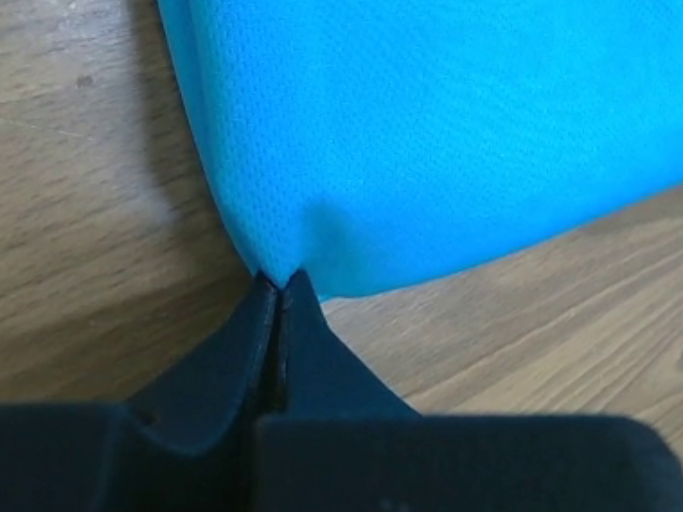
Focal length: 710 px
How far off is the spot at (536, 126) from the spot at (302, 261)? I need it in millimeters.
66 mm or so.

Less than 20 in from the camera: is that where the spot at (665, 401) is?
yep

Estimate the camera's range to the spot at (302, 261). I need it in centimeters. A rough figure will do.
Approximately 14 cm.

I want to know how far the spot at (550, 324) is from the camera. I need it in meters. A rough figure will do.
I'd estimate 0.21 m.

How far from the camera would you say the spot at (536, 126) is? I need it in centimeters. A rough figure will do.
16 cm.

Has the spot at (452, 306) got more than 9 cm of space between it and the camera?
yep

